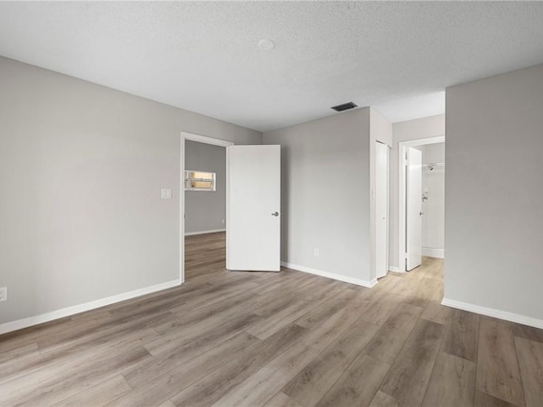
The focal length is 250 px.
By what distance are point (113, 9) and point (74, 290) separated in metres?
2.60

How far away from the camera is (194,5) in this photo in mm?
1624

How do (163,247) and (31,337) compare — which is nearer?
(31,337)

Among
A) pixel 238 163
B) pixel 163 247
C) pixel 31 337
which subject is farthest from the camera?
pixel 238 163

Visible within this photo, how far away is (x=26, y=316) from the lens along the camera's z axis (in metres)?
2.33

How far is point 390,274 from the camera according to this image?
12.9 ft

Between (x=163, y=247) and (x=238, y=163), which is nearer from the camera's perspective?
(x=163, y=247)

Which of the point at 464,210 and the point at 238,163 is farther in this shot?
the point at 238,163

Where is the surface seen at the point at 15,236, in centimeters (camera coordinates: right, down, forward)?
(-234, 31, 228)

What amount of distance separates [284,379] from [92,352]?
1.54 meters

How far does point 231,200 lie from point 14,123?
263 centimetres

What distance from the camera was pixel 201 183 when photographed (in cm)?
786

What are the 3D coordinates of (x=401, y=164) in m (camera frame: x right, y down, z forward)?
(2.10, -0.63, 3.99)

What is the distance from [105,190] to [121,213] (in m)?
0.31

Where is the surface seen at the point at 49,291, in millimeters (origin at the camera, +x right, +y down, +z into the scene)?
(-2190, 867, 2447)

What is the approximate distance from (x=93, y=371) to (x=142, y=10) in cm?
250

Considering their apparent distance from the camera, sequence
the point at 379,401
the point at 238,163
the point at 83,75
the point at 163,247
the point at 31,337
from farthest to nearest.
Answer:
the point at 238,163, the point at 163,247, the point at 83,75, the point at 31,337, the point at 379,401

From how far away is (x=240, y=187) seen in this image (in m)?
4.18

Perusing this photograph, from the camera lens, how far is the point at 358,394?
1512 millimetres

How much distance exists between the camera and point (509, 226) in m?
2.42

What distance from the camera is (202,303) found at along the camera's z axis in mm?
2850

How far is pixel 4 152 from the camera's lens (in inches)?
87.5

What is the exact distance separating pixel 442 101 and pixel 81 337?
466cm
